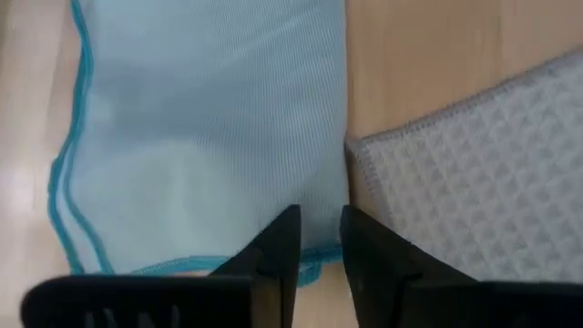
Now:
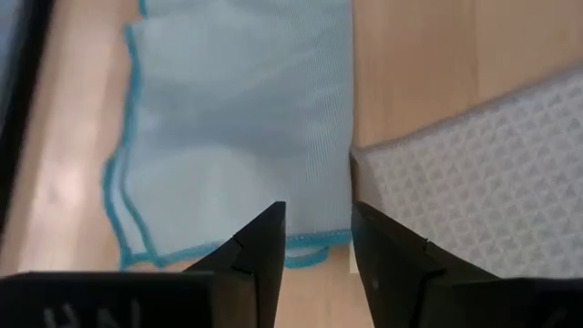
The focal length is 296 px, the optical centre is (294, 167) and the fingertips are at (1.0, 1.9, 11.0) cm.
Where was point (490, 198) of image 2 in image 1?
[523, 196]
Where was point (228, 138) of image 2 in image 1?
[194, 132]
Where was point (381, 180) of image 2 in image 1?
[385, 178]
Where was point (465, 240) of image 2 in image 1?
[491, 249]
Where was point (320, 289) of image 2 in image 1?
[313, 315]
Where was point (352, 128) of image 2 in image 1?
[346, 114]
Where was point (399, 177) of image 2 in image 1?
[407, 173]
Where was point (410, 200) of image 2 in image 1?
[421, 201]
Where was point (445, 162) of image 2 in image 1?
[464, 153]
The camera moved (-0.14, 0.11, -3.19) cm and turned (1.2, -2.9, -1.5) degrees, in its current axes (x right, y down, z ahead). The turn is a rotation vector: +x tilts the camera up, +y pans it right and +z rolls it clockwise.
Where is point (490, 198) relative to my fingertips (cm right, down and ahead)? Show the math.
Match in image 1: (523, 196)
Lens distortion: small
Corrected for the turn = (523, 196) rotated by (-1.2, 2.9, 1.5) degrees = (548, 210)
Disparity in x = 548 − 490 = 58 px
Pixels from centre = 548 − 294 = 254 px
Depth = (focal length × move right − pixels from centre × move ahead) / disparity = (296 × (-0.14) − 254 × (-3.19)) / 58 = (-41.44 − (-810.26)) / 58 = 768.82 / 58 = 13.3 cm
Right of the camera = (x − centre x) × depth / focal length = (490 − 294) × 13.3 / 296 = 8.8 cm
Down from the camera = (y − centre y) × depth / focal length = (198 − 167) × 13.3 / 296 = 1.4 cm
Offset = (right, down, depth) − fingertips = (8.8, 1.4, 13.3) − (1.0, 1.9, 11.0) = (7.8, -0.5, 2.3) cm
Between the fingers? no
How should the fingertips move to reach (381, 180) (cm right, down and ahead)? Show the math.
Match in image 1: (385, 178)
Lens distortion: small
Corrected for the turn = (385, 178) rotated by (-1.2, 2.9, 1.5) degrees = (401, 187)
Disparity in x = 401 − 381 = 20 px
Pixels from centre = 401 − 294 = 107 px
Depth = (focal length × move right − pixels from centre × move ahead) / disparity = (296 × (-0.14) − 107 × (-3.19)) / 20 = (-41.44 − (-341.33)) / 20 = 299.89 / 20 = 15.0 cm
Right of the camera = (x − centre x) × depth / focal length = (381 − 294) × 15.0 / 296 = 4.4 cm
Down from the camera = (y − centre y) × depth / focal length = (180 − 167) × 15.0 / 296 = 0.7 cm
Offset = (right, down, depth) − fingertips = (4.4, 0.7, 15.0) − (1.0, 1.9, 11.0) = (3.4, -1.2, 4.0) cm
Between the fingers? no
